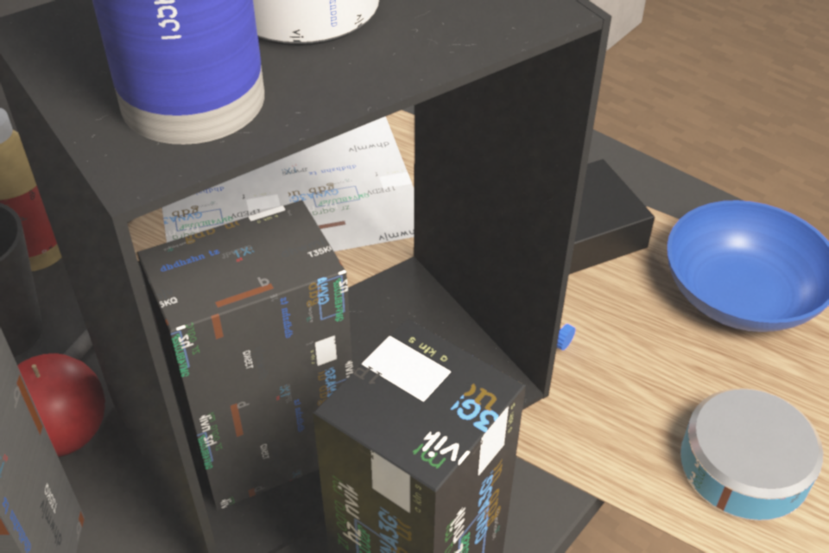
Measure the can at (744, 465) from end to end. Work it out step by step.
Physical span ~ 8.7 cm
Edge pixels: (722, 510), (778, 397)
Span in the image = sqrt((778 - 722)**2 + (510 - 397)**2) = 126 px
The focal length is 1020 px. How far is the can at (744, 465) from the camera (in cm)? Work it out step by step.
Distance = focal length * physical span / span in the image = 1020 * 8.7 / 126 = 70.4 cm
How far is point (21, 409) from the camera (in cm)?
54.8
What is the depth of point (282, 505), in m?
0.66
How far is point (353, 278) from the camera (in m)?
0.80
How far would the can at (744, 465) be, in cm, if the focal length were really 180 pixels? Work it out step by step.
Distance = focal length * physical span / span in the image = 180 * 8.7 / 126 = 12.4 cm
